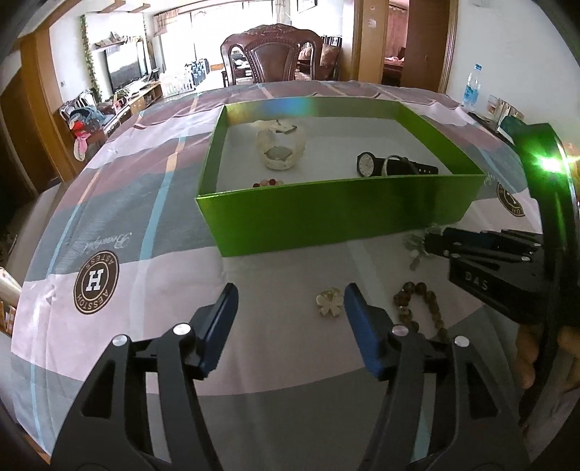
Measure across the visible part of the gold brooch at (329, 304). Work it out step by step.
Actual span ≈ 1.9 cm
Edge pixels: (329, 288), (329, 314)
Span in pixels = 314 − 288 = 26 px
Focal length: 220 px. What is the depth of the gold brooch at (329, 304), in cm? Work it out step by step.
Distance = focal length × actual span ÷ span in pixels = 220 × 1.9 ÷ 26 = 16.1 cm
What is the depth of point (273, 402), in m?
0.117
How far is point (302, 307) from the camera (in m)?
0.164
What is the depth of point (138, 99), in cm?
266.3
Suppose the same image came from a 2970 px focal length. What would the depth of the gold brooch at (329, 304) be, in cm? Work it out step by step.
Distance = focal length × actual span ÷ span in pixels = 2970 × 1.9 ÷ 26 = 217.0 cm
